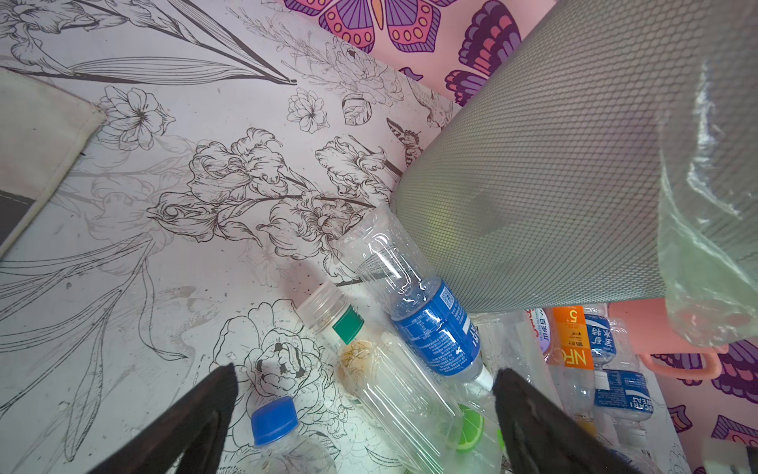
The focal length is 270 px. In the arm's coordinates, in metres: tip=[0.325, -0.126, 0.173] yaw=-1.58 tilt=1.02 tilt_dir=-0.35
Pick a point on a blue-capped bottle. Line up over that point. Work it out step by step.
Blue-capped bottle: at (290, 453)
Spot straight below the gripper: (274, 379)
Offset right in the picture ~ 0.020 m
Offset up in the picture ~ -0.050 m
Picture right, in the arm's axes = (cos(yaw), sin(yaw)) = (cos(-1.58), sin(-1.58)) = (-0.009, -1.000)
Picture up, in the arm's axes = (-sin(yaw), cos(yaw)) = (1.000, -0.009)
Move = offset right * picture right + offset up * picture up = 0.020 * (-0.009, -1.000) + (-0.050) * (1.000, -0.009) = (-0.050, -0.020) m
Goal = tip + move = (0.325, -0.126) + (-0.050, -0.020) = (0.275, -0.146) m
Length of the move = sqrt((-0.050)**2 + (-0.020)**2) = 0.054 m
Lined up before moving (within 0.02 m)? 0.054 >= 0.02, so no
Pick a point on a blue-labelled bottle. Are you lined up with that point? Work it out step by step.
Blue-labelled bottle: at (424, 313)
Spot straight below the gripper: (274, 379)
Offset right in the picture ~ 0.118 m
Offset up in the picture ~ 0.050 m
Picture right, in the arm's axes = (cos(yaw), sin(yaw)) = (cos(-1.58), sin(-1.58)) = (-0.009, -1.000)
Picture up, in the arm's axes = (-sin(yaw), cos(yaw)) = (1.000, -0.009)
Move = offset right * picture right + offset up * picture up = 0.118 * (-0.009, -1.000) + 0.050 * (1.000, -0.009) = (0.049, -0.118) m
Goal = tip + move = (0.325, -0.126) + (0.049, -0.118) = (0.374, -0.244) m
Length of the move = sqrt(0.049**2 + (-0.118)**2) = 0.128 m
Lined up (within 0.02 m)? 0.128 >= 0.02, so no
